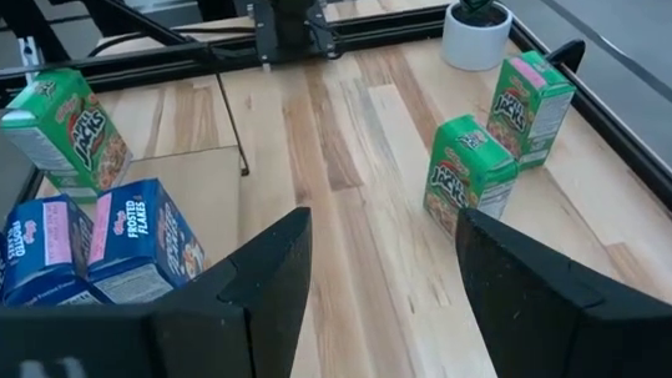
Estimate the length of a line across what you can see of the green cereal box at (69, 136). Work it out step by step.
True size ≈ 8.7 cm
Edges: (38, 167), (101, 106)
Size in the image = sqrt((101 - 38)^2 + (167 - 106)^2) = 88 px
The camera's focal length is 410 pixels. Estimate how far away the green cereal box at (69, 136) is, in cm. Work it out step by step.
Distance from the camera = focal length * true size / size in the image = 410 * 8.7 / 88 = 40.5 cm
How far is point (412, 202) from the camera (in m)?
0.473
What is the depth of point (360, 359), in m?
0.357
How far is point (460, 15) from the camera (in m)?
0.636
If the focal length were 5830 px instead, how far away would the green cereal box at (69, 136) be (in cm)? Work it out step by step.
Distance from the camera = focal length * true size / size in the image = 5830 * 8.7 / 88 = 576.4 cm
